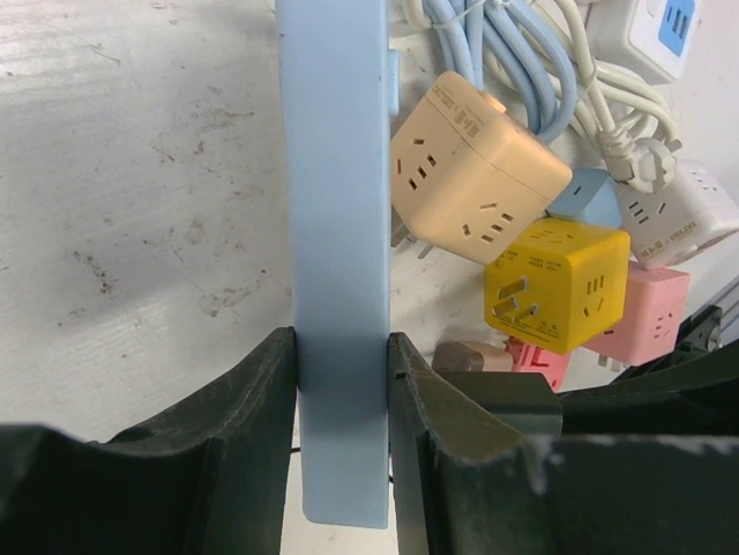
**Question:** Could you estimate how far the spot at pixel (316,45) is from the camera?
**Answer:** Approx. 4.7 in.

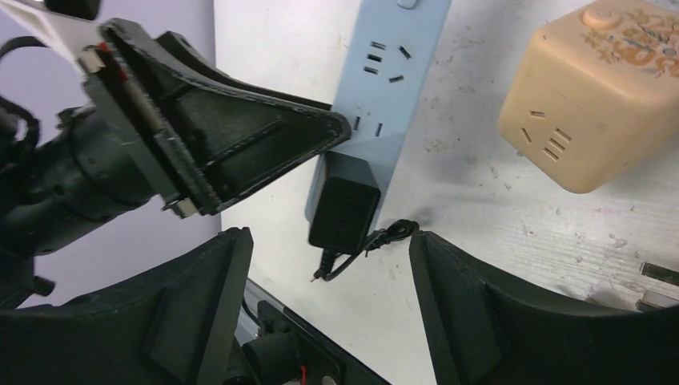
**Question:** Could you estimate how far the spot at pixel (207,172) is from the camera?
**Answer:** Approx. 7.0 in.

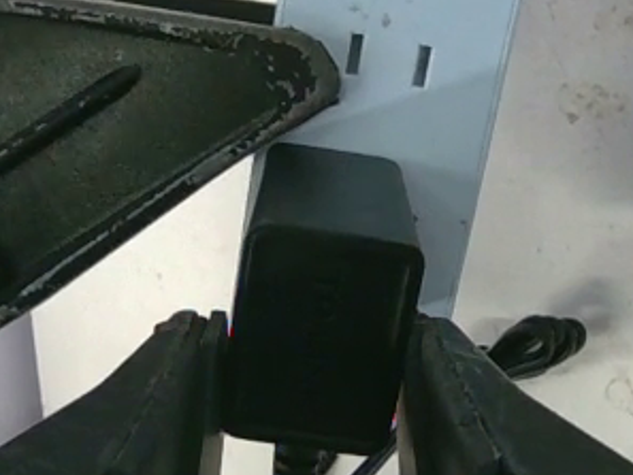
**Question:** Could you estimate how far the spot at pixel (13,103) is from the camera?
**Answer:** Approx. 6.5 in.

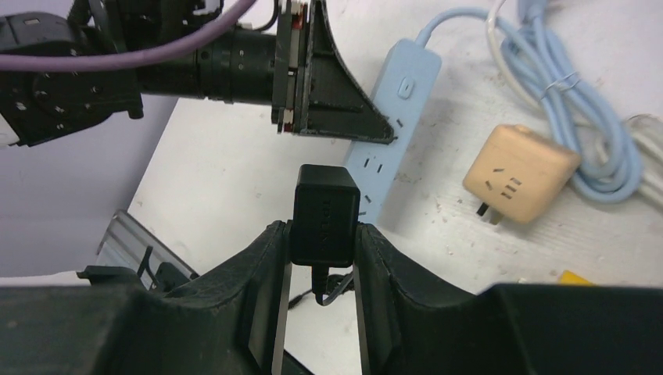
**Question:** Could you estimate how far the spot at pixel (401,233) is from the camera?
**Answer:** Approx. 13.5 in.

